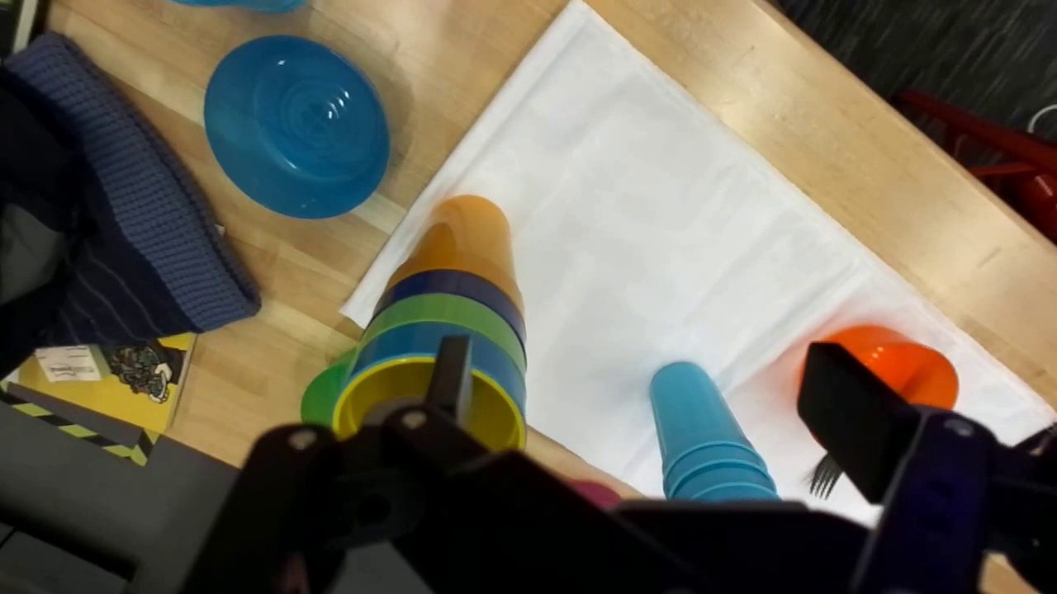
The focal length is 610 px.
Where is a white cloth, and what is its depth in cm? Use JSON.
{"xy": [628, 214], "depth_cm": 47.1}
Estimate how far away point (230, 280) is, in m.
0.47
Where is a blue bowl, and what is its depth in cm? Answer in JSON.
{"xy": [297, 124], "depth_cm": 44.2}
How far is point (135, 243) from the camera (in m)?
0.44
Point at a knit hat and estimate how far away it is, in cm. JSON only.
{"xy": [157, 199], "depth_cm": 43.9}
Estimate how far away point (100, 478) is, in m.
2.14
